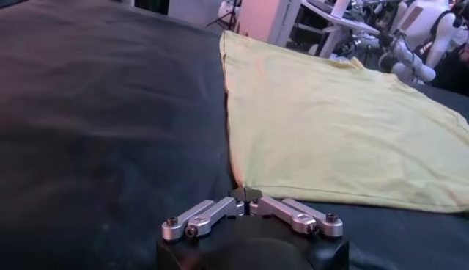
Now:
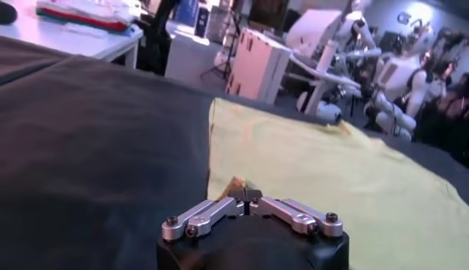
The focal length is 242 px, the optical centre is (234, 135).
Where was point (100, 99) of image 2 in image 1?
[94, 35]
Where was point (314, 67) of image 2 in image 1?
[329, 12]
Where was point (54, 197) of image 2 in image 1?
[47, 132]
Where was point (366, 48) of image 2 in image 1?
out of view
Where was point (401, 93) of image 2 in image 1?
[423, 41]
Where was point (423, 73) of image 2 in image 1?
[452, 15]
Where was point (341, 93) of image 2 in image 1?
[356, 43]
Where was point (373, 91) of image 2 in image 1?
[392, 38]
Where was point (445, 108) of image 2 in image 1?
[468, 57]
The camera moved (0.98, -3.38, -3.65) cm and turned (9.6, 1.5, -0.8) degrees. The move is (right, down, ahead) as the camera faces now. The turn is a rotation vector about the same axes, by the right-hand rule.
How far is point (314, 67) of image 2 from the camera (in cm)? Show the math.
In image 1: (329, 12)
Lens distortion: small
Corrected for the turn = (329, 12) rotated by (-9.6, -1.5, 0.8) degrees = (317, 61)
Parallax in y = 61 - 67 = -6 px, too small to triangulate
Estimated depth ≈ 157.2 cm
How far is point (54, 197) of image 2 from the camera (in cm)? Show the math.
In image 1: (47, 132)
Lens distortion: small
Corrected for the turn = (47, 132) rotated by (-9.6, -1.5, 0.8) degrees = (34, 170)
Parallax in y = 170 - 197 = -27 px
Pixels from centre = 170 - 135 = 35 px
Depth = (focal length × move down - pixels from centre × move ahead) / parallax = (242 × (-3.38) - 35 × (-3.65)) / (-27) = (-817.96 - (-127.75)) / (-27) = -690.21 / (-27) = 25.6 cm
